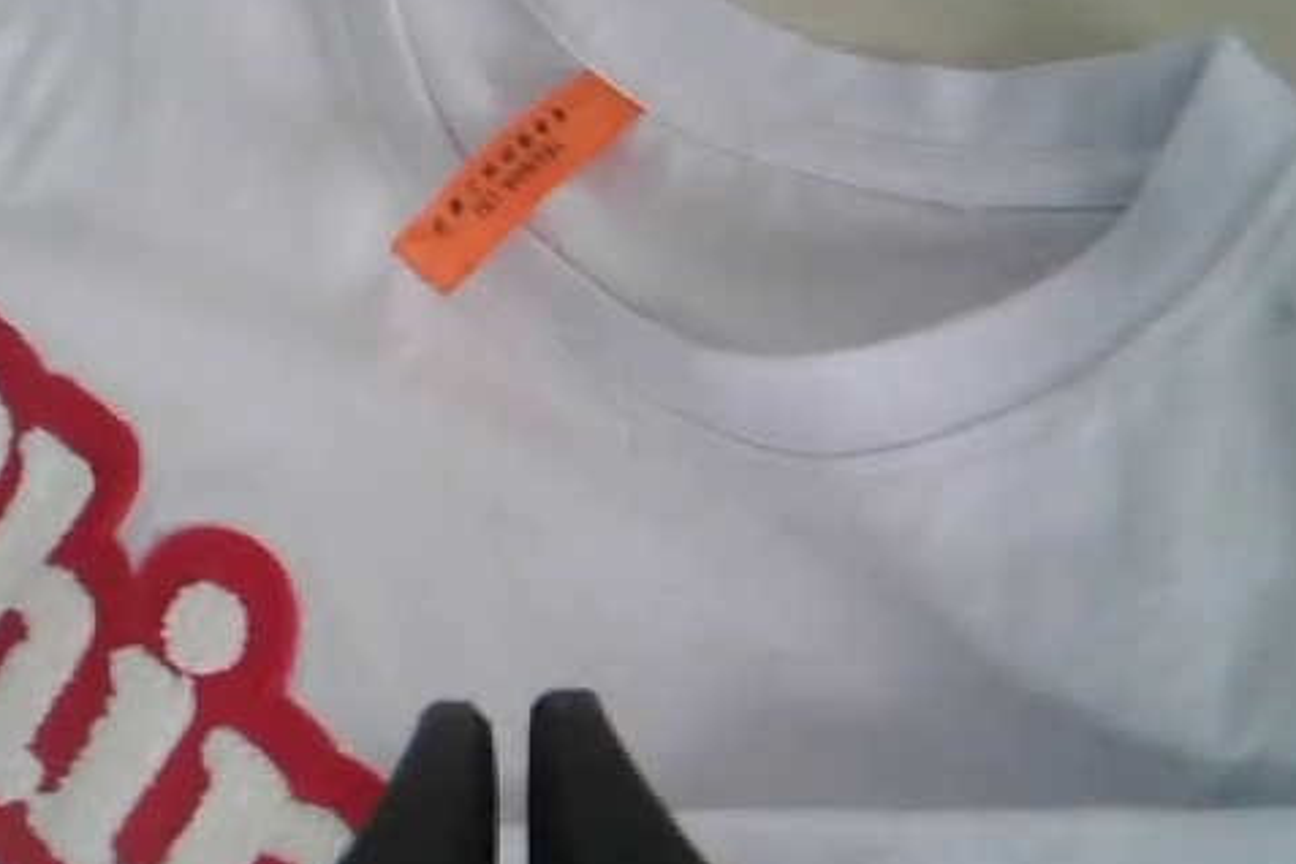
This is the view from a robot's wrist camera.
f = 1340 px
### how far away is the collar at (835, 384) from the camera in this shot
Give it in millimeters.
213 millimeters

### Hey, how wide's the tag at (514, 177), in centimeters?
1.5 centimeters

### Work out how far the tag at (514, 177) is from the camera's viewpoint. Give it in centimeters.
23.8 centimeters

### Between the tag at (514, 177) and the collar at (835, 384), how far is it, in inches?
2.7 inches

